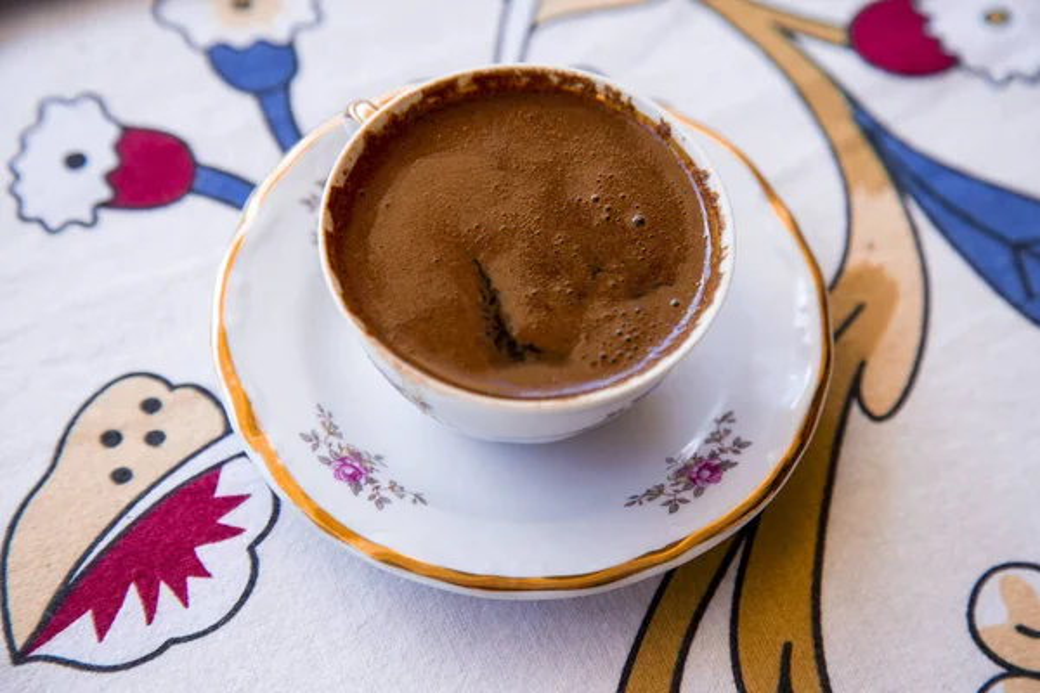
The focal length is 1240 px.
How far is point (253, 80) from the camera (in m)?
0.282
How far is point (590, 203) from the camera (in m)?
0.229
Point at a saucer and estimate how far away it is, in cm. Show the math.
Position in the image: (520, 487)
Endpoints: (224, 388), (812, 430)
Size in the image = sqrt((812 - 224)^2 + (430 - 388)^2) = 589 px
True size ≈ 10.8 cm
Distance from the camera = focal length * true size / size in the image = 1240 * 10.8 / 589 = 22.7 cm
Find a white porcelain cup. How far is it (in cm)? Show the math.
Position in the image: (526, 409)
Endpoints: (460, 73), (571, 433)
Size in the image = sqrt((571 - 460)^2 + (433 - 73)^2) = 377 px
True size ≈ 6.4 cm
Distance from the camera = focal length * true size / size in the image = 1240 * 6.4 / 377 = 21.1 cm
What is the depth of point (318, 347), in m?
0.234
